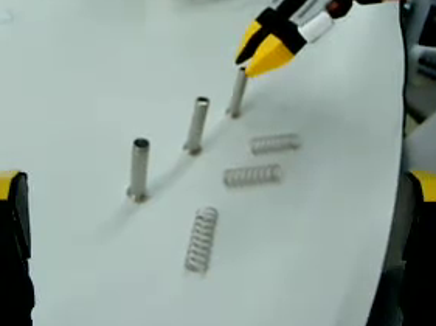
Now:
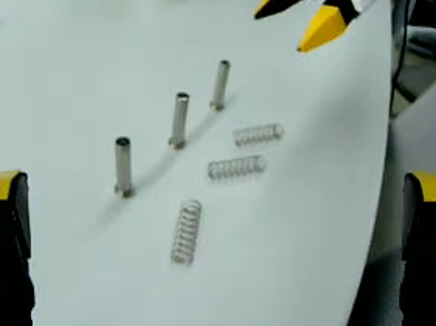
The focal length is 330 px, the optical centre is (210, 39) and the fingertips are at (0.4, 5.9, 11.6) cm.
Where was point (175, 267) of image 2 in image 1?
[189, 275]
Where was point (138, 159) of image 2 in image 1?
[155, 162]
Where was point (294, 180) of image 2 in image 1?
[310, 191]
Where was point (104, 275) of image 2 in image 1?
[114, 281]
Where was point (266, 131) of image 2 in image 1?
[283, 140]
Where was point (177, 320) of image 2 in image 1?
out of view
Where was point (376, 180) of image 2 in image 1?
[390, 194]
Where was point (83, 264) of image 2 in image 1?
[91, 269]
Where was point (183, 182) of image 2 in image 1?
[199, 188]
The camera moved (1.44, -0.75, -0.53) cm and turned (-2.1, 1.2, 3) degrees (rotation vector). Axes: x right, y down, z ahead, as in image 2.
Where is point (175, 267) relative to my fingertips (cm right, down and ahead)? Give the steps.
In image 1: (189, 275)
Lens distortion: too large to triangulate
Depth ≈ 18.8 cm
Right of the camera ≈ -2.4 cm
Down from the camera ≈ 15.8 cm
From the fingertips = (right, down, depth) - fingertips = (-2.4, 15.8, 18.8) - (0.4, 5.9, 11.6) = (-2.8, 9.9, 7.2) cm
Would closing now pinch that exact spot? no
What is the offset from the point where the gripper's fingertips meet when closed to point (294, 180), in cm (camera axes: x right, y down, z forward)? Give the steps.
In image 1: (310, 191)
Lens distortion: too large to triangulate
Depth ≈ 28.2 cm
Right of the camera ≈ 7.9 cm
Down from the camera ≈ 13.3 cm
From the fingertips = (right, down, depth) - fingertips = (7.9, 13.3, 28.2) - (0.4, 5.9, 11.6) = (7.5, 7.4, 16.6) cm
Would closing now pinch that exact spot? no
